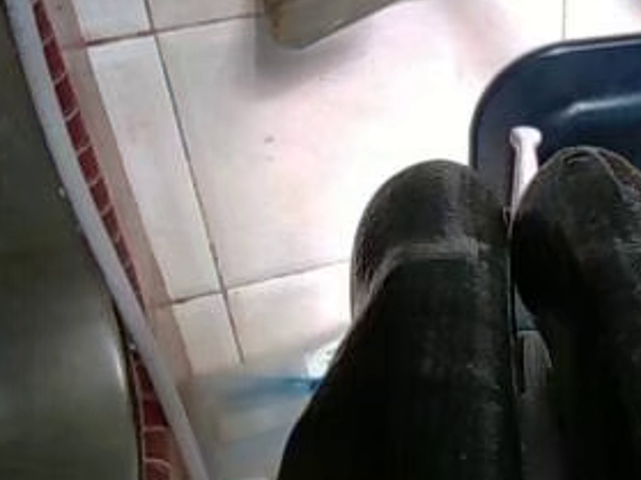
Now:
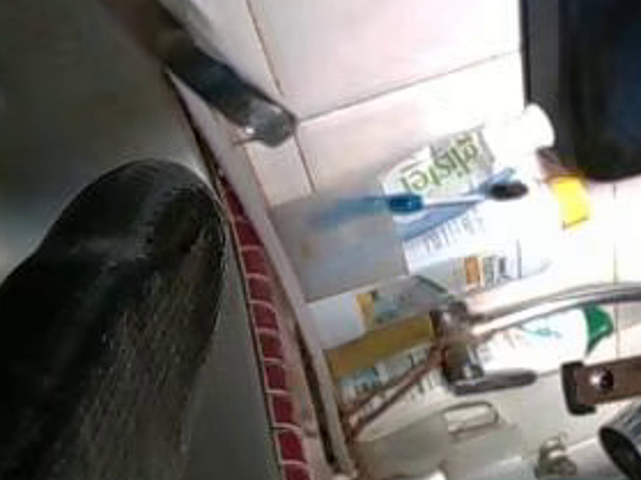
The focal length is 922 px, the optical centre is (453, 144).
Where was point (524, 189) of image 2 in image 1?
hidden
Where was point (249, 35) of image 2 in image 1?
[188, 197]
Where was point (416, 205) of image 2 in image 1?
hidden
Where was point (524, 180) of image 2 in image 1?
hidden
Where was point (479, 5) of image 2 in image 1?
hidden
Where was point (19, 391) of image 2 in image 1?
on the gripper
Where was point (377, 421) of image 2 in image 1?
out of view
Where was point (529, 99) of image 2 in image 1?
hidden
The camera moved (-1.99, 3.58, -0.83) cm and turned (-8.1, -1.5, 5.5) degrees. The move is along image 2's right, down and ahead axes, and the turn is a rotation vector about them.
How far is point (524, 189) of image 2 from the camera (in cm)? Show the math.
Same point in image 1: hidden, so can't triangulate
Estimated depth ≈ 64.8 cm
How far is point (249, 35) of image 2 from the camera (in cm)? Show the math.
Same point in image 1: (188, 197)
Lens distortion: small
Corrected for the turn = (188, 197) rotated by (8.1, 1.5, -5.5) degrees = (214, 91)
Disparity in y = 91 - 35 = 56 px
Pixels from centre = 91 - 144 = -53 px
Depth = (focal length × move down - pixels from centre × move ahead) / disparity = (922 × 3.58 - (-53) × (-0.83)) / 56 = (3300.76 - 43.99) / 56 = 3256.77 / 56 = 58.2 cm
